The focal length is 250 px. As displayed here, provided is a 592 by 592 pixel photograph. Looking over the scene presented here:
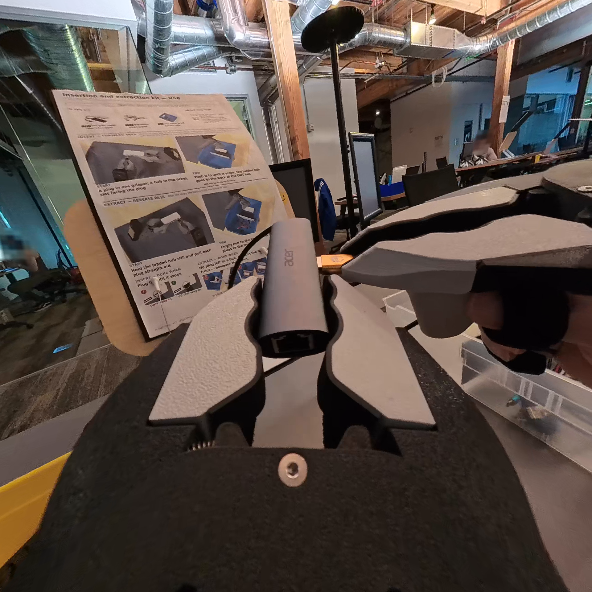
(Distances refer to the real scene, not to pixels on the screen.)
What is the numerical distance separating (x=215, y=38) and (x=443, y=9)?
3946mm

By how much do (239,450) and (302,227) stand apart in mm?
126

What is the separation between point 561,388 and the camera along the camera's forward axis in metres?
0.234

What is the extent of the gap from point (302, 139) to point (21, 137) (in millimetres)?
5223

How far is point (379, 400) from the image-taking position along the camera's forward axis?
6.7 centimetres

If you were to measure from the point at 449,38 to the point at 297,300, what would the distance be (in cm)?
617.3

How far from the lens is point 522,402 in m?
0.281

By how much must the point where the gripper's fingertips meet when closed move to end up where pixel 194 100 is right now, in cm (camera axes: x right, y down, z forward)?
(-19.5, -36.9, 33.6)

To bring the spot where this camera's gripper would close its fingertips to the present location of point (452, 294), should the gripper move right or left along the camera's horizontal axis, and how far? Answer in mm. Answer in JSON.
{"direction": "right", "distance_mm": 73}

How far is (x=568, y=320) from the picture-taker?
9.8cm

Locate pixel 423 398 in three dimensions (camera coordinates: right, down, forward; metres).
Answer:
(0.035, 0.028, 0.068)

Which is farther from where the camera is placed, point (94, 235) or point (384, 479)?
point (94, 235)

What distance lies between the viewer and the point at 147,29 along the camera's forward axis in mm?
2208

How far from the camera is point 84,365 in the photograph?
2.101 meters

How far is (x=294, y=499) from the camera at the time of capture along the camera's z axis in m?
0.045

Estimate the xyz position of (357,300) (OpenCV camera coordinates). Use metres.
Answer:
(0.026, 0.002, 0.107)

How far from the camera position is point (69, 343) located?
2.599m

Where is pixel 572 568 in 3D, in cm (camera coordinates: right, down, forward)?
(21.2, 21.0, 19.1)

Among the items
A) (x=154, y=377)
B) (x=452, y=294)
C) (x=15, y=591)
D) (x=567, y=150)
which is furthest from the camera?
(x=567, y=150)

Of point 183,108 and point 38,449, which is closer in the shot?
point 38,449

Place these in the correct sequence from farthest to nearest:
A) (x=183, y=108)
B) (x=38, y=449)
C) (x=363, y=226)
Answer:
(x=363, y=226) → (x=183, y=108) → (x=38, y=449)

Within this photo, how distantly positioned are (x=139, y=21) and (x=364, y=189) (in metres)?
3.075

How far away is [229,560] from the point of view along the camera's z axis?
3.9cm

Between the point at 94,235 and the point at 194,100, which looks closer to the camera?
the point at 94,235

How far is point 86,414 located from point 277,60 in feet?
10.987

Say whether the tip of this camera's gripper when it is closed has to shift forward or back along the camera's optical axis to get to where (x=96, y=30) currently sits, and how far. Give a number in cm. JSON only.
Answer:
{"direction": "forward", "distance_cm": 237.5}

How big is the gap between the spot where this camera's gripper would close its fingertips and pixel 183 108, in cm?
51.0
